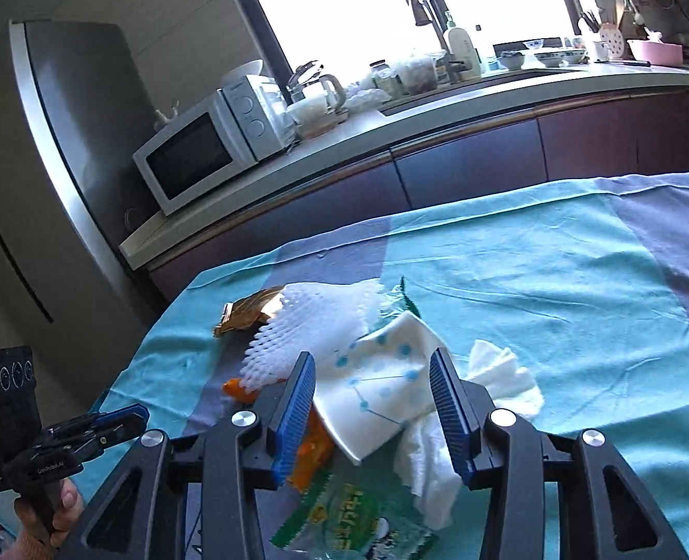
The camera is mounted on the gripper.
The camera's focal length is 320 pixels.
Prompt: Is the surface at (528, 238) nearer the camera than the microwave at (203, 151), or is it the reverse? Use a full sentence.
Response: Out of the surface at (528, 238) and the microwave at (203, 151), closest to the camera is the surface at (528, 238).

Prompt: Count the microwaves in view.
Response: One microwave

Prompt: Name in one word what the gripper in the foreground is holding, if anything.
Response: Nothing

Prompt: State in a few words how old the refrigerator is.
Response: Can't tell from the photo

